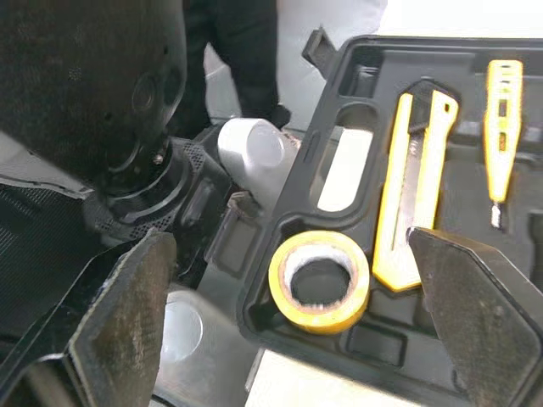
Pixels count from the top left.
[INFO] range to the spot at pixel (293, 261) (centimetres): 17.5
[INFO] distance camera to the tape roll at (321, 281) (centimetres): 17.6
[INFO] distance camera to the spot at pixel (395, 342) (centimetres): 15.3
